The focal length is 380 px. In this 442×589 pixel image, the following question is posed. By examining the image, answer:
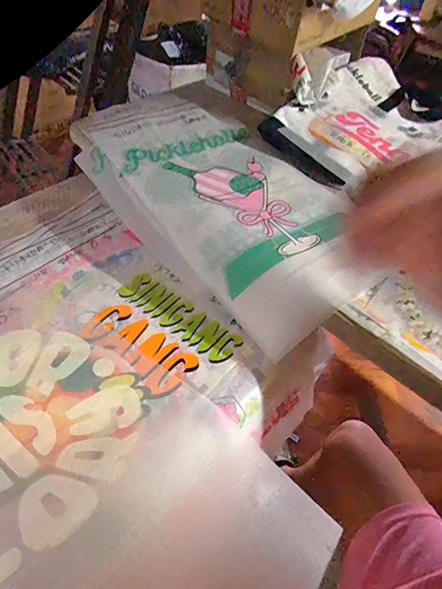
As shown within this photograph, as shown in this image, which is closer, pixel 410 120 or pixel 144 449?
pixel 144 449

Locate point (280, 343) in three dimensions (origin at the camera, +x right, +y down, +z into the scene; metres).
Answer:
(0.083, 0.069, 0.530)

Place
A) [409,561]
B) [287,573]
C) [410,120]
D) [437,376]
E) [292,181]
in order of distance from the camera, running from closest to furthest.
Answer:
[287,573] < [437,376] < [409,561] < [292,181] < [410,120]

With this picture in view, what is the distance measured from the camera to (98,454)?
443 millimetres

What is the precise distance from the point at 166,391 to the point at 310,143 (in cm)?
55.7

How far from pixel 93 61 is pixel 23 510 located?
3.049 ft

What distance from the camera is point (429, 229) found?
584 millimetres

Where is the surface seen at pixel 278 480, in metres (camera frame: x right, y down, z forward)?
(0.069, 0.225, 0.459)

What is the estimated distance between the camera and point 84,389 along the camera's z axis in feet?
1.70

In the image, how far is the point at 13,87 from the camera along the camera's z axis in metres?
1.20

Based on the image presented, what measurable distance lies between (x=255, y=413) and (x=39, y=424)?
28.1 centimetres

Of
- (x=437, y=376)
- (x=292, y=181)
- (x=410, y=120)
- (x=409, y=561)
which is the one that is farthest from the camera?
(x=410, y=120)

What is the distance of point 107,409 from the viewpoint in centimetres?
49.4

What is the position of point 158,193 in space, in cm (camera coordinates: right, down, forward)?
(-10.8, -17.4, 65.6)

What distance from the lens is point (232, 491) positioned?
0.44 meters

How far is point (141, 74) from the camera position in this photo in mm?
2243

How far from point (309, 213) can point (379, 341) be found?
257 mm

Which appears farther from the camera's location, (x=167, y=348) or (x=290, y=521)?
(x=167, y=348)

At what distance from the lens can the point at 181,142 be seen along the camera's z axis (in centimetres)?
76.5

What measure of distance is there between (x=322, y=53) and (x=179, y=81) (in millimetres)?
1522

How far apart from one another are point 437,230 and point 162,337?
0.45 metres

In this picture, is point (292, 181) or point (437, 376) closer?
point (437, 376)

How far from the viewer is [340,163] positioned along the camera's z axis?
732 millimetres
